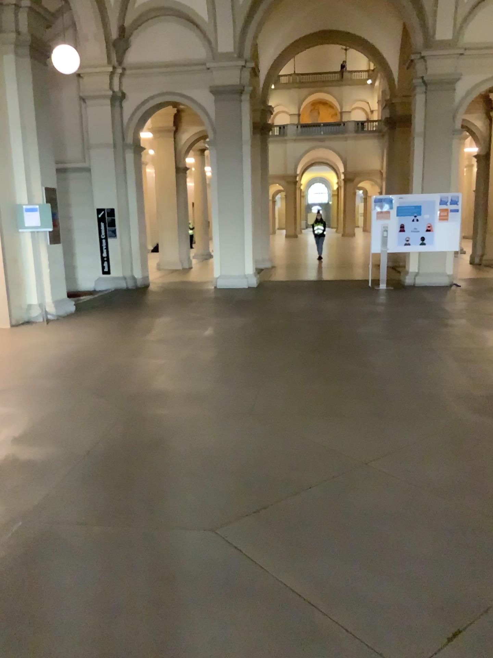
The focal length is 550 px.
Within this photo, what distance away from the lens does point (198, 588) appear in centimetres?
230

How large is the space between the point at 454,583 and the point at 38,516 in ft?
6.71

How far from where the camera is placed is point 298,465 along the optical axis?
3428 millimetres

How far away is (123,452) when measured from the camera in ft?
12.0

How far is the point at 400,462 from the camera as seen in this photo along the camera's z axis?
135 inches

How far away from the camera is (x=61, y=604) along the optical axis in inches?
87.5

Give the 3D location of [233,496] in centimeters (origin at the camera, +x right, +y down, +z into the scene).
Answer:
(-7, 97, 306)

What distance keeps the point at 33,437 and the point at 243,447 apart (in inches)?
60.0

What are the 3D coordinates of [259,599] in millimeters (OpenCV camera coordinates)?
(56, 1124, 2229)

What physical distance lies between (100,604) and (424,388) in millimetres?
3437

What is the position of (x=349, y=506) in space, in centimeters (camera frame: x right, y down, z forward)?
(55, 98, 293)

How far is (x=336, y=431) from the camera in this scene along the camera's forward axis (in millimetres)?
3941

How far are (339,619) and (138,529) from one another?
43.2 inches

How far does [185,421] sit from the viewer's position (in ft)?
13.7

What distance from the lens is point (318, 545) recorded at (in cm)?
258

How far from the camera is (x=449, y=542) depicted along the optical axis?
8.53 feet
